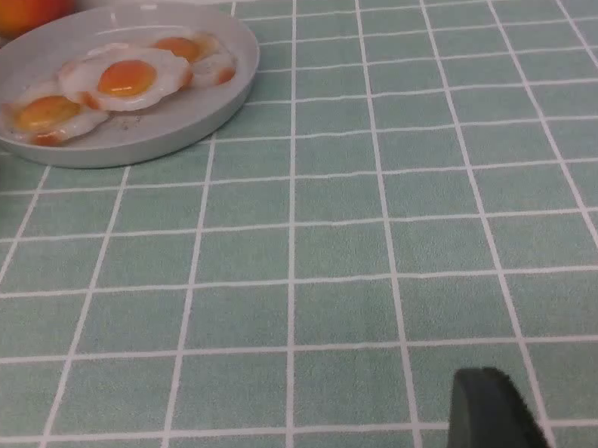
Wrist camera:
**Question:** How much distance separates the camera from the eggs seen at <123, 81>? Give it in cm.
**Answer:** Around 43.0 cm.

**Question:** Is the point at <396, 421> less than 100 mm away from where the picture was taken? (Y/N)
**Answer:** N.

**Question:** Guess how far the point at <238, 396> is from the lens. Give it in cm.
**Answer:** Somewhere near 27.0 cm.

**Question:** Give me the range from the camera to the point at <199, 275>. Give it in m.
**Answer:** Looks like 0.323 m.

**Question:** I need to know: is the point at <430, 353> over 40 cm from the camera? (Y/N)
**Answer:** N.

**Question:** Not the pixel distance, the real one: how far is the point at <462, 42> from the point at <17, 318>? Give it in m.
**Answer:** roughly 0.333 m

